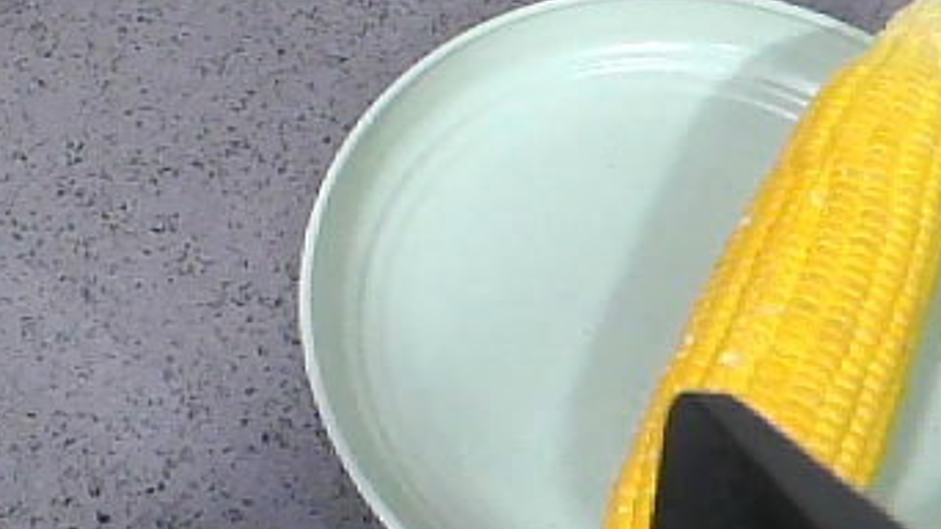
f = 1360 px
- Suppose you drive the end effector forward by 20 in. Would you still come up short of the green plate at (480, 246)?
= no
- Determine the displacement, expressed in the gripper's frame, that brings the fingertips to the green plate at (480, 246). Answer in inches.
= 1.9 right, 3.5 down, 9.4 forward
